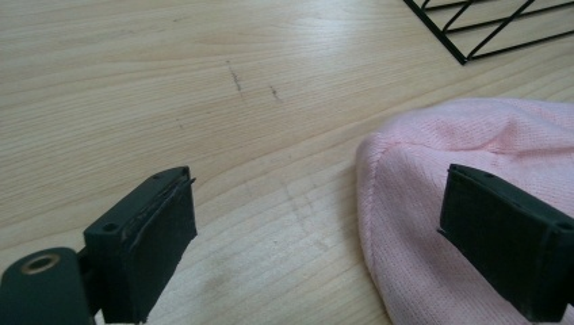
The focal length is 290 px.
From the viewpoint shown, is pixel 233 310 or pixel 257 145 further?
pixel 257 145

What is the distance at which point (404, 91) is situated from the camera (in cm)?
20.9

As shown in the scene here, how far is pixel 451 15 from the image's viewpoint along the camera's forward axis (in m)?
0.260

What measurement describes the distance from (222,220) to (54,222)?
0.268ft

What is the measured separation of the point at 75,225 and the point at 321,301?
0.411ft

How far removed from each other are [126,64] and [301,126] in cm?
12.7

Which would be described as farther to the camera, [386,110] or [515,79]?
[515,79]

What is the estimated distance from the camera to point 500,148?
155 mm

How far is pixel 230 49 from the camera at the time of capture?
214mm

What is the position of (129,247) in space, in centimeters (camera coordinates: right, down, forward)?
(-3.4, 1.8, 6.3)

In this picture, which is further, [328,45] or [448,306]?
[328,45]

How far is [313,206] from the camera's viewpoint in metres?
0.160

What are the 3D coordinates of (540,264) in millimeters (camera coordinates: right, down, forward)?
(55, 22, 63)

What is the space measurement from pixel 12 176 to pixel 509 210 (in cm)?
21.4

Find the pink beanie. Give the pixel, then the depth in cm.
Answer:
[474,149], 15.6 cm

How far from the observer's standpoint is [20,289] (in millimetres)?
53

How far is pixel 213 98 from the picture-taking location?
19.0cm

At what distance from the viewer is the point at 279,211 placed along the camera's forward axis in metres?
0.157
